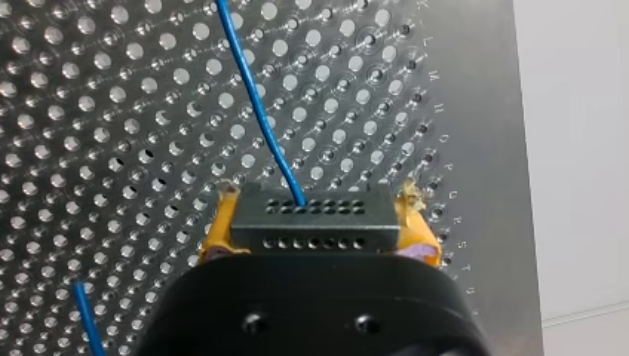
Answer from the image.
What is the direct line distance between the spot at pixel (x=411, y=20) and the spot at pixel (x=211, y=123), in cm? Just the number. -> 13.3
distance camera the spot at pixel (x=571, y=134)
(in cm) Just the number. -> 98.8
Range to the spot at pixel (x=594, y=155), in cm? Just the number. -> 101.1
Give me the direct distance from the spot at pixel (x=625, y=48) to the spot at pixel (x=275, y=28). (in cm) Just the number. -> 97.5
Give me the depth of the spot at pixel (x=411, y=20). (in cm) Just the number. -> 25.2
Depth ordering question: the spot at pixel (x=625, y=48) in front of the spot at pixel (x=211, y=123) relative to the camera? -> No.
